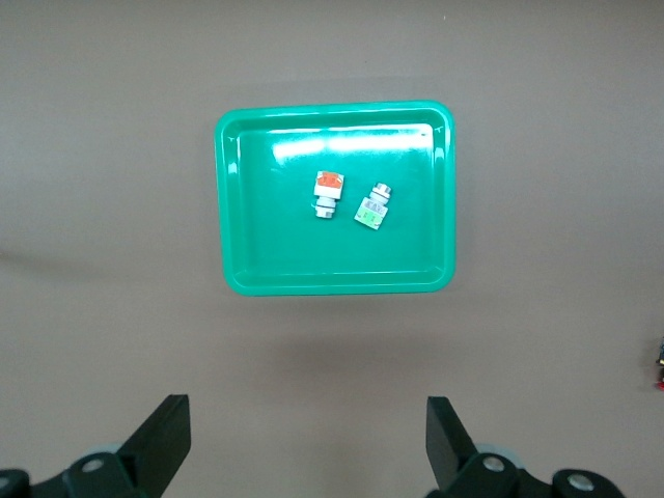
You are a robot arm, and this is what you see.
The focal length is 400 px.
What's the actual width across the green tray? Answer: about 32.6 cm
